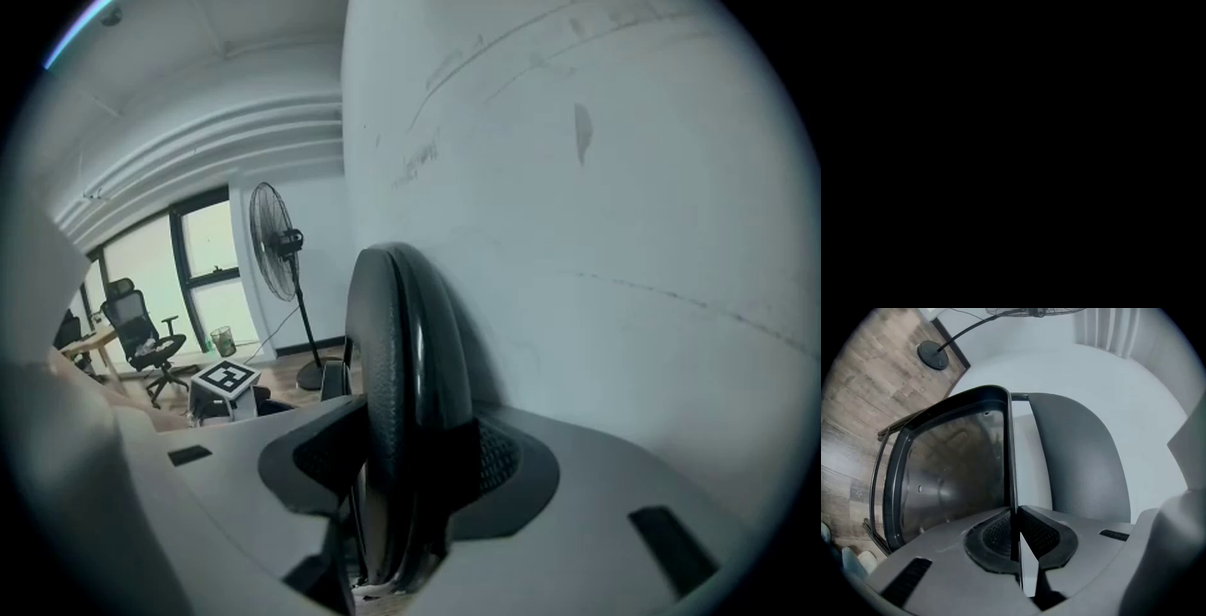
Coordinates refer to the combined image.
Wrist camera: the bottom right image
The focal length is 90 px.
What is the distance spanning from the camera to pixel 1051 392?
0.27 metres

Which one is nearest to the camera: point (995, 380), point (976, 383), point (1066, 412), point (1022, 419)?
point (1066, 412)

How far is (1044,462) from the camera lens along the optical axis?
0.20 m

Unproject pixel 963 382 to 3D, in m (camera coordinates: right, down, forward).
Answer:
(-0.470, -0.715, 0.601)

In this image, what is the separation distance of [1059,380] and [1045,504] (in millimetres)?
459

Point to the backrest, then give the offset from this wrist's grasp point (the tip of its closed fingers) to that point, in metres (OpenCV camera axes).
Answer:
(1079,458), offset (0.101, -0.058, 0.027)

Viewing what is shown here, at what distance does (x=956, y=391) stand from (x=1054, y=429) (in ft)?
2.78

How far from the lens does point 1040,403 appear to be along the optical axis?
0.575 feet

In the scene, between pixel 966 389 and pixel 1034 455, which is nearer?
pixel 1034 455

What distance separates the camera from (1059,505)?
127 mm

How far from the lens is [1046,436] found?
15.7cm

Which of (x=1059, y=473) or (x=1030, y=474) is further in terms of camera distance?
(x=1030, y=474)

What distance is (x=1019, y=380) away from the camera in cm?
34.3

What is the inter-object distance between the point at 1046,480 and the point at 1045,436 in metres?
0.09

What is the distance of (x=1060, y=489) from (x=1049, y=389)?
35.1cm

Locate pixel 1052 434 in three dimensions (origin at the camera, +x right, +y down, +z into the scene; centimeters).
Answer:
(6.8, -5.0, 15.6)

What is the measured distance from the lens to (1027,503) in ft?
0.60

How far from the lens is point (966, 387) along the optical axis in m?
0.51
